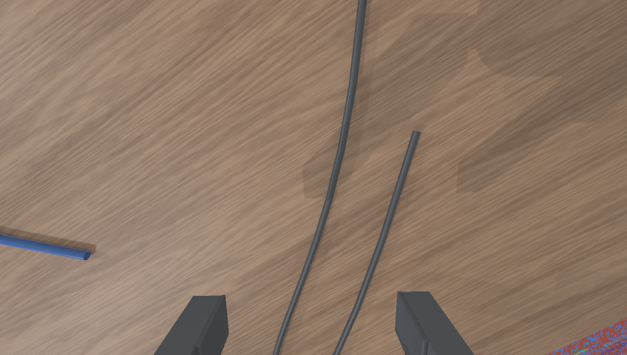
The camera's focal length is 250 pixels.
Operator: Estimate the distance from the fingertips to the surface at (588, 103). Measure in inches. Round it. Write numbers in words.
Robot: Eight inches.
Operator: Would you say the surface at (83, 34) is less than 4 inches from the gripper's fingertips? True or false?
Robot: False.
Operator: Along the direction of approach, how far does the surface at (486, 288) lie ahead of the tips (inches)? Round it. Write numbers in words.
Robot: Two inches.
Operator: Does reaching the surface at (486, 288) mean moving the hand left or right?
Robot: Right.
